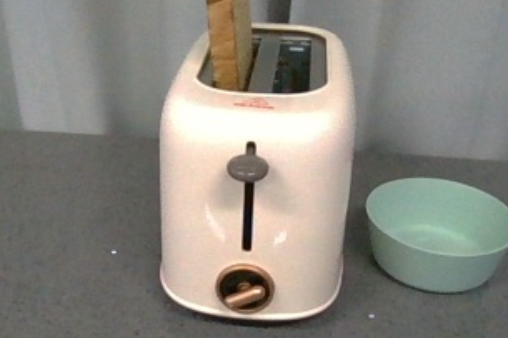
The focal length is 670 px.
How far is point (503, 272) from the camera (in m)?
0.543
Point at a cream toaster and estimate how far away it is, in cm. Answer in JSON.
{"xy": [255, 159], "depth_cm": 38.4}
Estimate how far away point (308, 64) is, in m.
0.503
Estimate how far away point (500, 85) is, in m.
0.684
